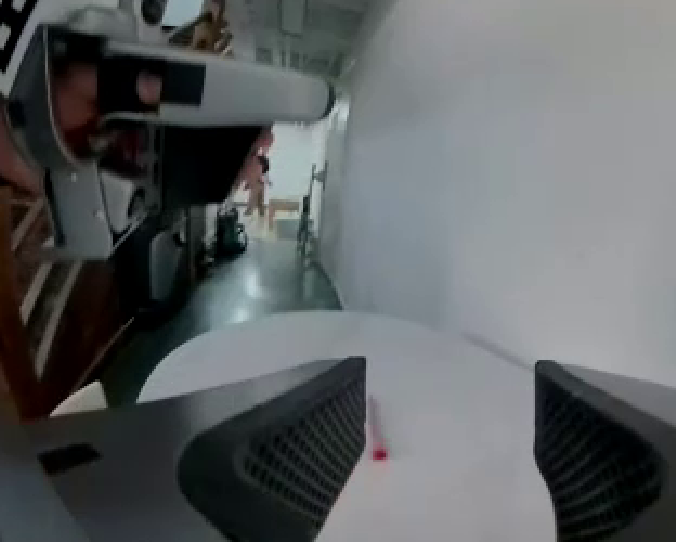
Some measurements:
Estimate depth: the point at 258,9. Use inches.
about 105.3 in
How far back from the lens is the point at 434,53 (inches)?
about 36.9 in
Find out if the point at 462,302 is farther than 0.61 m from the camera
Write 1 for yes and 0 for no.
1
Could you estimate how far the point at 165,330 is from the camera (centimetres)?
about 226.6 cm
